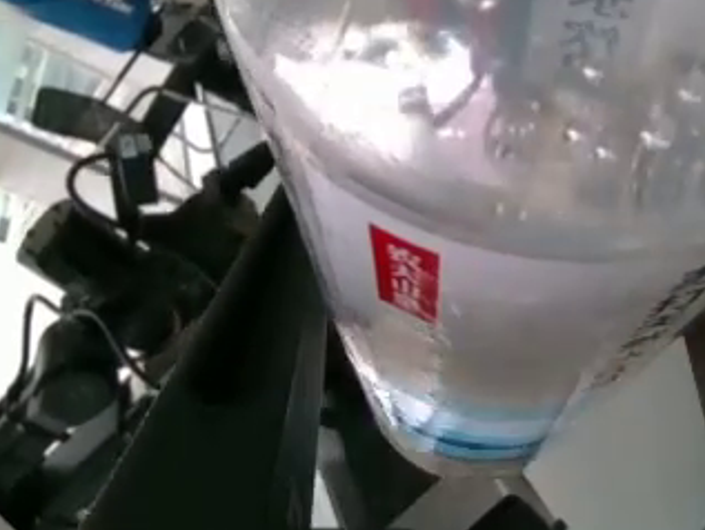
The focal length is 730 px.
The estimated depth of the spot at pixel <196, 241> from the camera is 0.571 meters.
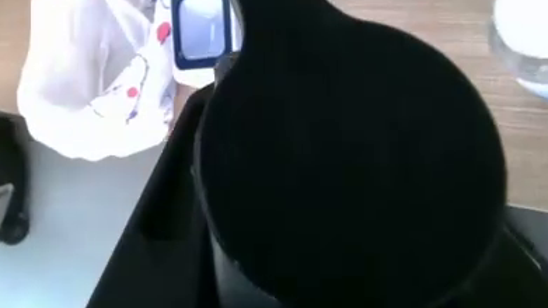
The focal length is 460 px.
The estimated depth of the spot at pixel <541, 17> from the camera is 0.199 meters.
